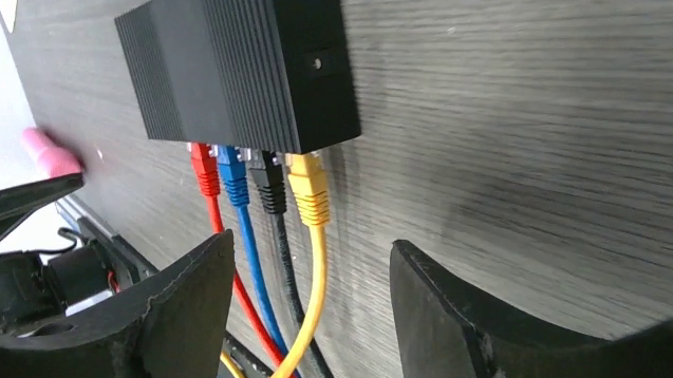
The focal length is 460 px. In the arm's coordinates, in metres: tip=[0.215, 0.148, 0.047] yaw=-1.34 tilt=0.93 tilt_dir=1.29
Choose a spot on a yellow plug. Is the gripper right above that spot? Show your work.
Yellow plug: pixel (310, 191)
Going straight down, the gripper lands at: (382, 208)
Gap right in the picture ~ -0.020 m
Gap up in the picture ~ 0.005 m
Picture right, in the arm's axes = (cos(yaw), sin(yaw)) = (cos(-1.34), sin(-1.34)) = (0.229, -0.973)
Picture up, in the arm's axes = (-sin(yaw), cos(yaw)) = (0.973, 0.229)
Move = gap right * picture right + gap up * picture up = -0.020 * (0.229, -0.973) + 0.005 * (0.973, 0.229) = (0.000, 0.021) m
Target = tip + move = (0.215, 0.148) + (0.000, 0.021) = (0.215, 0.169) m
Length of the move = sqrt(0.000**2 + 0.021**2) = 0.021 m
Lined up (within 0.02 m)? 0.021 >= 0.02, so no
